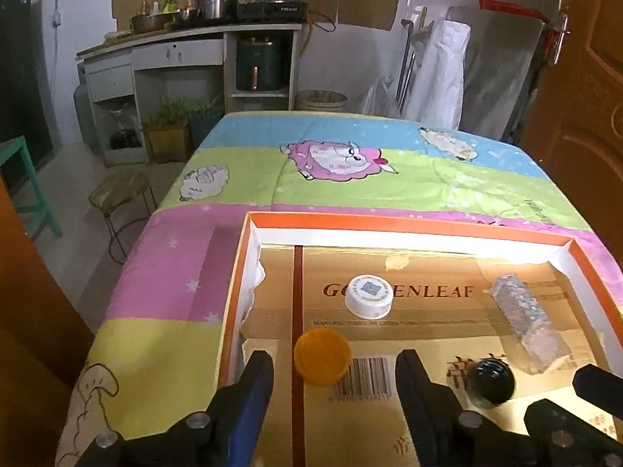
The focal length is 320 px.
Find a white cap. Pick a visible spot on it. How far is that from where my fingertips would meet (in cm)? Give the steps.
Where the fingertips would meet: pixel (336, 358), depth ~ 13.1 cm
White cap: pixel (368, 295), depth ~ 20.0 cm
Forward = object depth - fingertip depth = 20.0 - 13.1 = 6.9 cm
Right of the fingertips ~ 2.0 cm
Down from the fingertips ~ -2.2 cm
Distance = sqrt(forward**2 + right**2 + down**2) = sqrt(6.9**2 + 2.0**2 + (-2.2)**2) = 7.5 cm
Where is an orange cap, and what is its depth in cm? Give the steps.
Location: (321, 356)
Edges: (323, 326), (323, 387)
Size in the image = 387 - 326 = 61 px
Physical size ~ 3.3 cm
Distance = focal length * physical size / size in the image = 320 * 3.3 / 61 = 17.3 cm
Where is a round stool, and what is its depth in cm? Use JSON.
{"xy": [120, 191], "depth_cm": 91.4}
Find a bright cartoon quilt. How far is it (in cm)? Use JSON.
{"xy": [340, 160], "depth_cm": 35.8}
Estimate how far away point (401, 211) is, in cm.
29.9
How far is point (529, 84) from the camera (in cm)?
83.1
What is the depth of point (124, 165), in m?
1.533
